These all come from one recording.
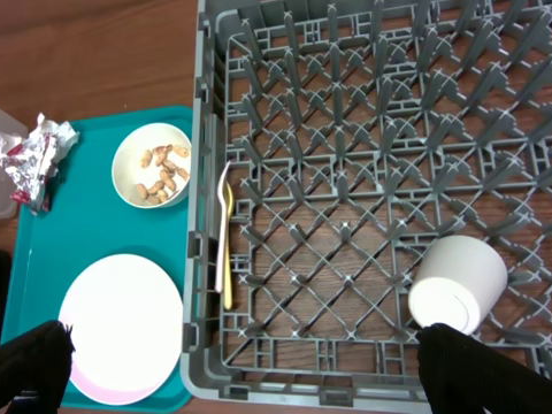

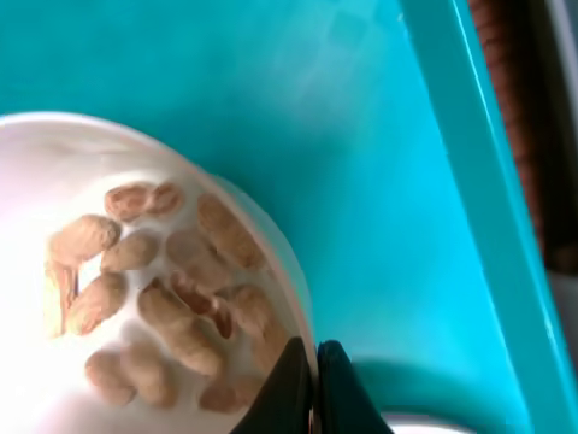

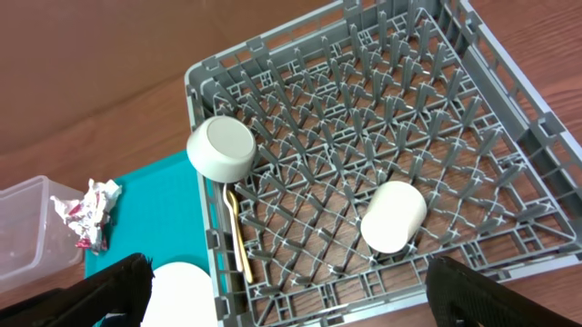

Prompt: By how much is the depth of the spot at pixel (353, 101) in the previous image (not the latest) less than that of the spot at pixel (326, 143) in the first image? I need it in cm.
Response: 34.1 centimetres

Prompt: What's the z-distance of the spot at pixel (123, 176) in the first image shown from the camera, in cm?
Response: 51.0 centimetres

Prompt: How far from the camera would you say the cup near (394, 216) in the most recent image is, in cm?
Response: 35.0 centimetres

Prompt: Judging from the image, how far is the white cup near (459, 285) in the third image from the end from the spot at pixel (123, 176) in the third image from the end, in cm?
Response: 42.5 centimetres

